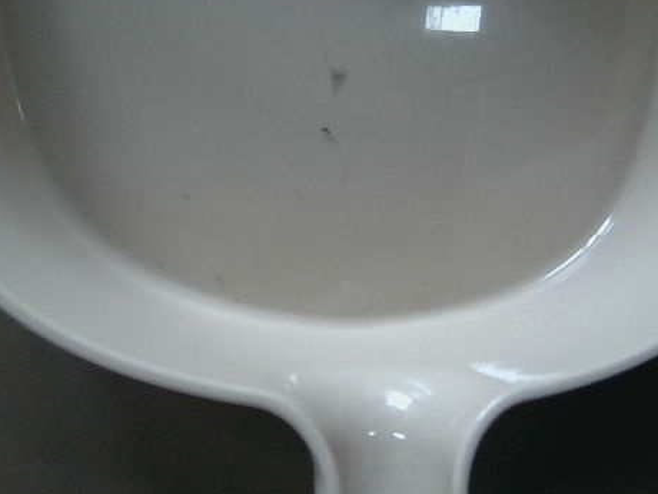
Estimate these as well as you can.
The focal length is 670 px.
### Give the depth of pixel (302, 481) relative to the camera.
That's 19.5 cm.

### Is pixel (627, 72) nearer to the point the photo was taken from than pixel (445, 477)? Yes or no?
no

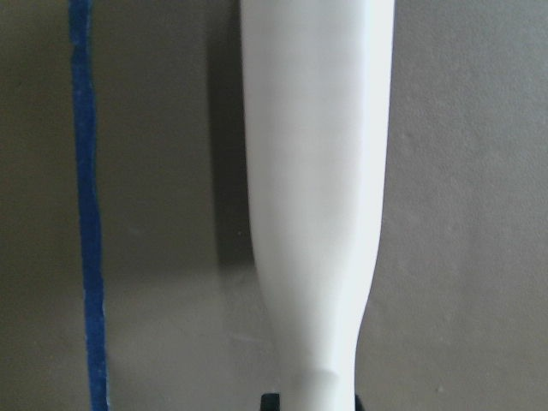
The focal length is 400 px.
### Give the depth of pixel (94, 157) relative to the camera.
That's 17.7 cm.

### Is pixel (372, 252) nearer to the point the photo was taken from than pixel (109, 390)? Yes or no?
yes

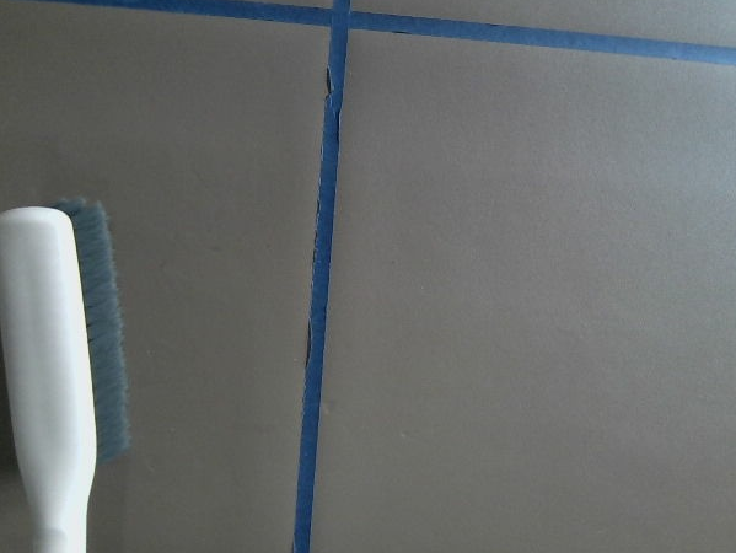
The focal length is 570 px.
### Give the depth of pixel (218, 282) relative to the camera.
That's 33.8 cm.

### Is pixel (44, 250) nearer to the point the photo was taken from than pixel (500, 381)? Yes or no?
yes

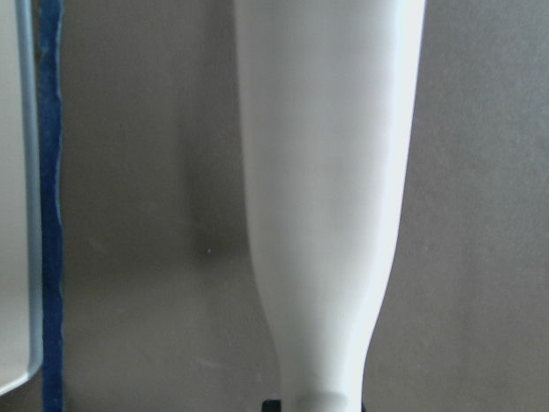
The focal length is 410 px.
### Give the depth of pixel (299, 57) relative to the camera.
That's 11.4 cm.

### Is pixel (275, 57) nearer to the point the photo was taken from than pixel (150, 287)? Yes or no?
yes

